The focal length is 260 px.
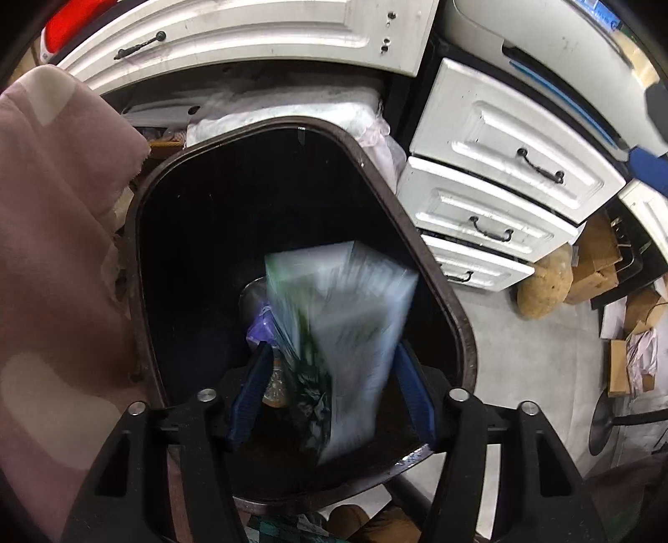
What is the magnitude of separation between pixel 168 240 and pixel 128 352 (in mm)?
127

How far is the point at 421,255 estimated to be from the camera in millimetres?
167

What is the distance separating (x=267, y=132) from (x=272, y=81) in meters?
0.28

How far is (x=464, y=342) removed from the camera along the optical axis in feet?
0.48

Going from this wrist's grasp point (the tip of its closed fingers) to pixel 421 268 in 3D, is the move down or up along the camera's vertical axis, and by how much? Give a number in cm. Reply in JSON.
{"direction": "up", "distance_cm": 4.3}

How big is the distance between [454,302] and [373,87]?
0.36m

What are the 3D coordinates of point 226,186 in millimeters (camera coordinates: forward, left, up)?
(242, 115, 99)

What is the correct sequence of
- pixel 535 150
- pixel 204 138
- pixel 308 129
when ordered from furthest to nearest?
pixel 204 138
pixel 535 150
pixel 308 129

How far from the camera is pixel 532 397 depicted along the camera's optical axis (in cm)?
62.8

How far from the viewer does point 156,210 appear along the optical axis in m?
0.19

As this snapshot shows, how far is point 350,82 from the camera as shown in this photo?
325mm

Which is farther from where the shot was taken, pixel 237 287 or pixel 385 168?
pixel 237 287

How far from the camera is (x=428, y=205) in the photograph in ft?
1.45

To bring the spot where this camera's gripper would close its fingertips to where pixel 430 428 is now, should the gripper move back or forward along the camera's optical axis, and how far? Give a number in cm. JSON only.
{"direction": "back", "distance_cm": 6.4}

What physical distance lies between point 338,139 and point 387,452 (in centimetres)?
24.4

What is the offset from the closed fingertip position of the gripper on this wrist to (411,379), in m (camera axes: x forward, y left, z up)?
(-0.038, -0.030, -0.004)

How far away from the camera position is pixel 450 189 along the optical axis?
0.39 metres

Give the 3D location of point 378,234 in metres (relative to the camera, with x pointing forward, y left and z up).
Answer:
(0.206, -0.036, 0.038)

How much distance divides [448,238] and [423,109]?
300 mm

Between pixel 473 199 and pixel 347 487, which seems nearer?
pixel 347 487

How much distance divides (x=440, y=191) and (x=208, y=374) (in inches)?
17.07

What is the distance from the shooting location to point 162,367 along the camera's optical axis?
13.7 centimetres

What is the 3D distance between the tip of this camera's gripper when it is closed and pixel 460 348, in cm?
8.3

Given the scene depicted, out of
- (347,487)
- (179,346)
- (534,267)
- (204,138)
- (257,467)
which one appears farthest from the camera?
(534,267)

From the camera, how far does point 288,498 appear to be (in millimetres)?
108

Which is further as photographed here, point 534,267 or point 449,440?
point 534,267

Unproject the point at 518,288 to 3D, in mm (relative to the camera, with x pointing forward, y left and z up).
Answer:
(692, -608, -26)
